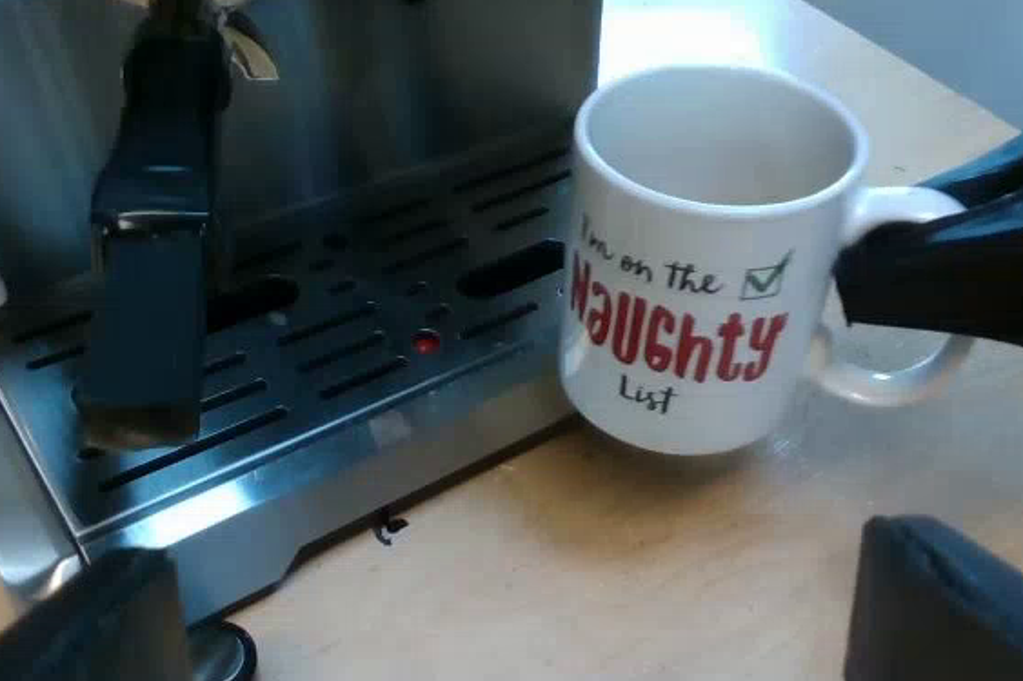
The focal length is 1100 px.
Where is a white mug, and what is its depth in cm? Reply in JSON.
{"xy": [689, 298], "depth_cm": 30.2}
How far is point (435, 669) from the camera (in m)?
0.38
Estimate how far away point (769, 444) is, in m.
0.47
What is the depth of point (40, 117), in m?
0.35
